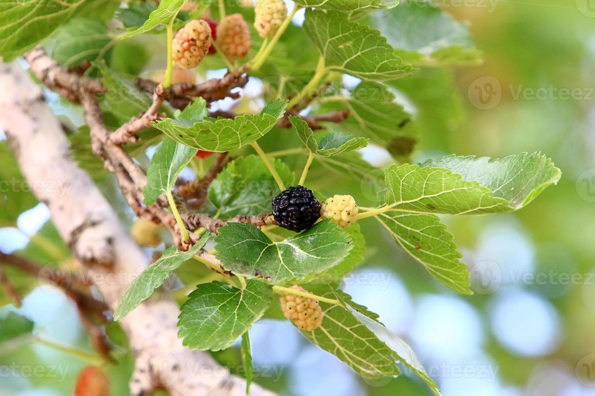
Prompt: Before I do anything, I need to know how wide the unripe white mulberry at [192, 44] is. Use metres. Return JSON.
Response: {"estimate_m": 0.012}

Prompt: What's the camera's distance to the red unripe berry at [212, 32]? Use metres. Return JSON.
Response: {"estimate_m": 0.312}

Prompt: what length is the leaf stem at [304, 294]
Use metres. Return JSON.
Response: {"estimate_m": 0.022}

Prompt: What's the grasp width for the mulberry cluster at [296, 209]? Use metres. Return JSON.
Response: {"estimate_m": 0.014}

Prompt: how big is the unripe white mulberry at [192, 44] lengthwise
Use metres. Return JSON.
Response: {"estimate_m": 0.018}

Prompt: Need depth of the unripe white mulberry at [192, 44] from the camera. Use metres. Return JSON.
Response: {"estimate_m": 0.273}

